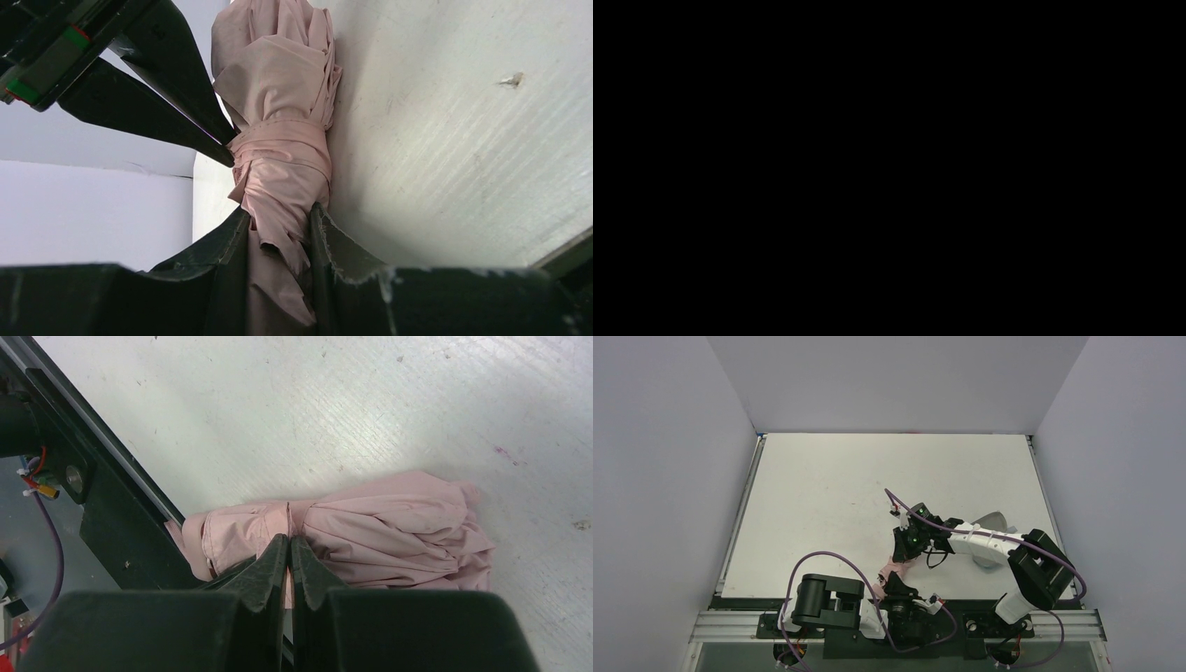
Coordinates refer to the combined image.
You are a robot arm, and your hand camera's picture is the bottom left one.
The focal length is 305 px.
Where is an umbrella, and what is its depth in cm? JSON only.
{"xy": [399, 521], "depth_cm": 13.6}
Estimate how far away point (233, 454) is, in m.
0.211
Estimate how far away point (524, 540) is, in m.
0.138
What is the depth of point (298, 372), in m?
0.169
